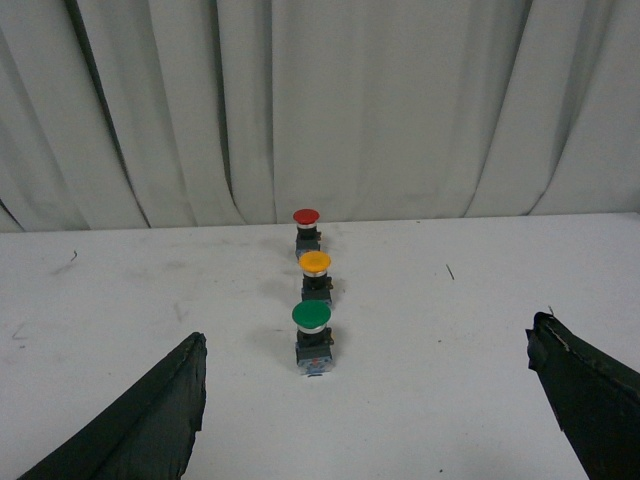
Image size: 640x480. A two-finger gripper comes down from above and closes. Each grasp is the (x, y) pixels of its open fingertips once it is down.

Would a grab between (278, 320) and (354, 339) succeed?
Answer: Yes

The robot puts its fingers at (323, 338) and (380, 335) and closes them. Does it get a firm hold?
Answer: No

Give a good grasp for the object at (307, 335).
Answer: [[284, 337], [341, 333]]

